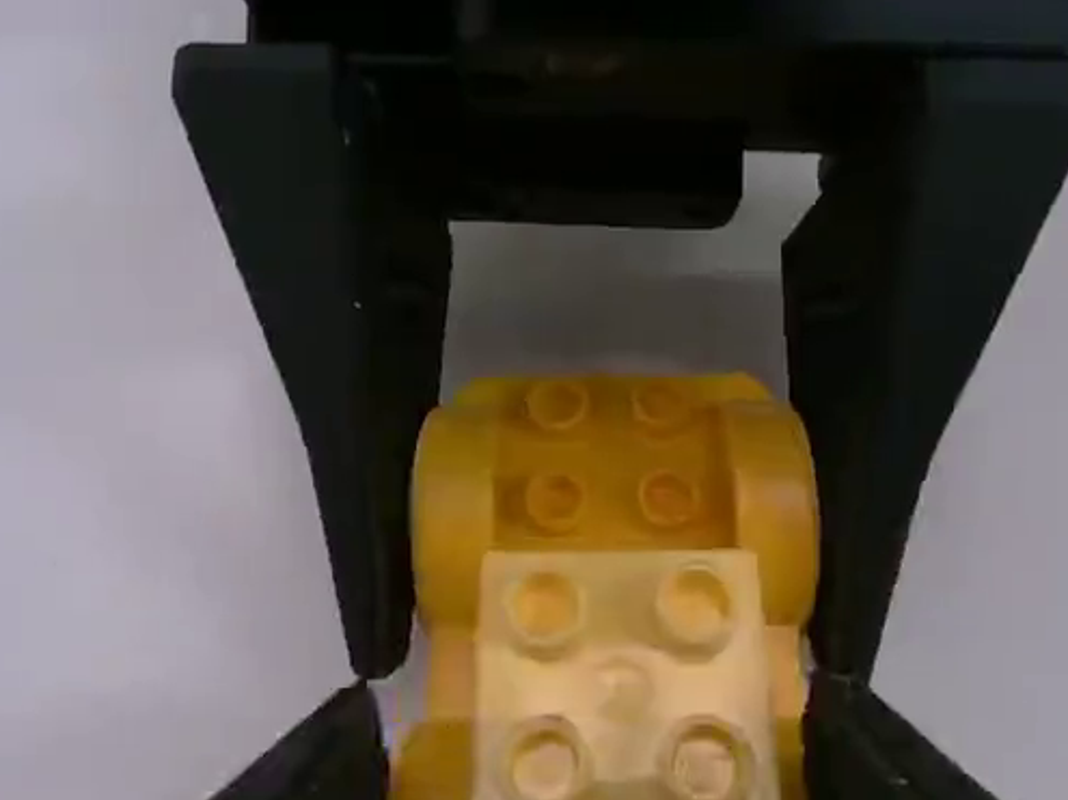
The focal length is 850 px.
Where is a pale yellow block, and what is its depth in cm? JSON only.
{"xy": [622, 637], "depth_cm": 9.5}
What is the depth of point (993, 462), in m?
0.151
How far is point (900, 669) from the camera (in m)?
0.133
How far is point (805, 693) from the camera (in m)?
0.103
